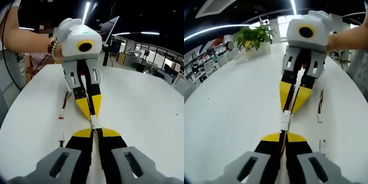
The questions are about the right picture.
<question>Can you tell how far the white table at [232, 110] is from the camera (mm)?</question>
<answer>The camera is 192mm from the white table at [232, 110].</answer>
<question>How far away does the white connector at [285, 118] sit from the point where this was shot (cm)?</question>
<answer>Roughly 13.3cm from the viewpoint.</answer>
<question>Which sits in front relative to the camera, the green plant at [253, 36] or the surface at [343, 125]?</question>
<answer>The surface at [343, 125].</answer>
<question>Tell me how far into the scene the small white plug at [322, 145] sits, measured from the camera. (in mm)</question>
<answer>90mm.</answer>
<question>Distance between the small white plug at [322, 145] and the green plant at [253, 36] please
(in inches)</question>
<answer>Just about 28.8in.</answer>
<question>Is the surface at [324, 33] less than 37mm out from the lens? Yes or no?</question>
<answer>no</answer>
